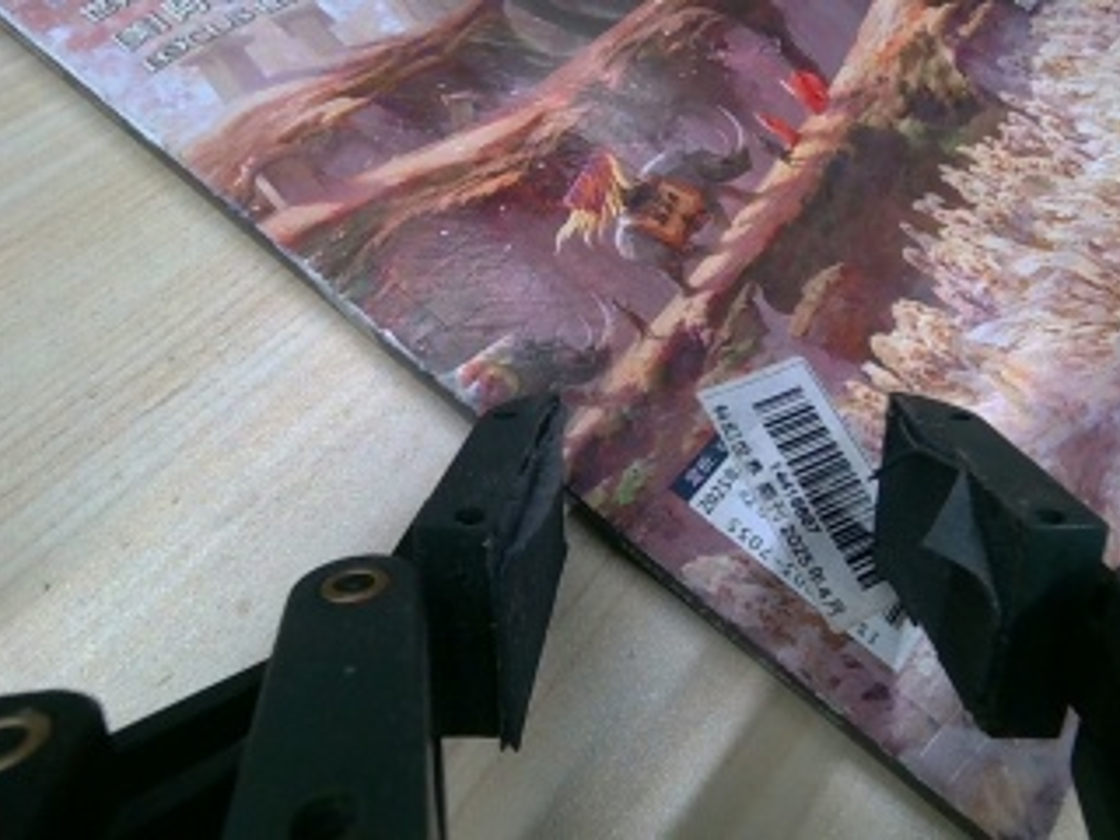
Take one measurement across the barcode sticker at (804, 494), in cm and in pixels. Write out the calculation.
True size ≈ 4.2 cm
Edges: (763, 368), (849, 627)
Size in the image = √((849 − 763)² + (627 − 368)²) = 273 px
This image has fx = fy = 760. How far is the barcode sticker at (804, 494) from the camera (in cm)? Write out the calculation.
Distance from the camera = focal length × true size / size in the image = 760 × 4.2 / 273 = 11.7 cm
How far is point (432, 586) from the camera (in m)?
0.067
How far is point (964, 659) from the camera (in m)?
0.076
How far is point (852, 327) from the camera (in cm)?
12.8
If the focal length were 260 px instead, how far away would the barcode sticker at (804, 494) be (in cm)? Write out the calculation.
Distance from the camera = focal length × true size / size in the image = 260 × 4.2 / 273 = 4.0 cm
